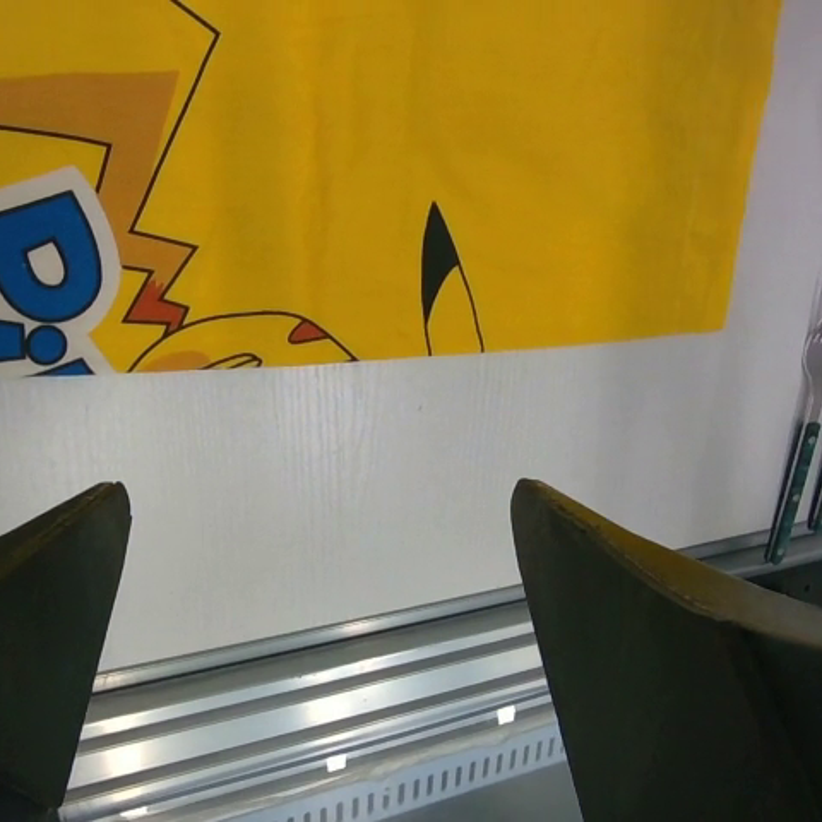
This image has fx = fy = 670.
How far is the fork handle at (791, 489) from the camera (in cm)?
51.9
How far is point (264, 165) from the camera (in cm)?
30.3
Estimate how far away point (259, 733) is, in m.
0.393
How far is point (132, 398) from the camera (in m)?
0.314
